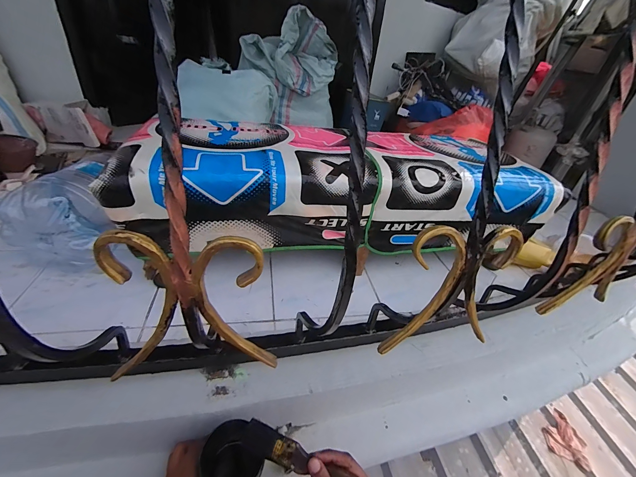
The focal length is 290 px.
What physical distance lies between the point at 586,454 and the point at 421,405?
166.1cm

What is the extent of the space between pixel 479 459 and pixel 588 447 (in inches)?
25.28

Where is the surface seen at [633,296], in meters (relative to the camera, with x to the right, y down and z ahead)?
(1.038, 0.189, 0.947)

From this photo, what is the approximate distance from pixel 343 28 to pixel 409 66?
44.2 cm

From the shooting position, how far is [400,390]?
23.90 inches

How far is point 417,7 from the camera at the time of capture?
1.615m

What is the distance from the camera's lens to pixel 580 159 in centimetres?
167.6

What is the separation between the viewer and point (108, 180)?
22.92 inches

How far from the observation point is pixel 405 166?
29.94 inches

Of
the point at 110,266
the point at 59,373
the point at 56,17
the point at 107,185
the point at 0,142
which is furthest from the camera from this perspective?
the point at 56,17

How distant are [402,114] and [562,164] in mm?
999

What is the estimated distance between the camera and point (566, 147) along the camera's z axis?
66.94 inches

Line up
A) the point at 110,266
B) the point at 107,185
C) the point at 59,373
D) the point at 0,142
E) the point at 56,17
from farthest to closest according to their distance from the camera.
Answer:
1. the point at 56,17
2. the point at 0,142
3. the point at 107,185
4. the point at 59,373
5. the point at 110,266

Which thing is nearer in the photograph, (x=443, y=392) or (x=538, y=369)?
(x=443, y=392)

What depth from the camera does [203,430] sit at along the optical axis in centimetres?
44.6

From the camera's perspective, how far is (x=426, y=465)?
1.371 meters

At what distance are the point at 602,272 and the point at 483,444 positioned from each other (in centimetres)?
155.1

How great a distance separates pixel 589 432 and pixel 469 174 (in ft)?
5.989

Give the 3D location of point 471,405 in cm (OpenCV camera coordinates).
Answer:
(34.3, 37.3, 64.3)

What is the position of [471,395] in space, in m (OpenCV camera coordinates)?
(0.344, 0.352, 0.645)

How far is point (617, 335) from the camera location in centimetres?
87.6

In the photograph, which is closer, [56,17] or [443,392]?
[443,392]

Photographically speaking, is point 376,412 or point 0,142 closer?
point 376,412
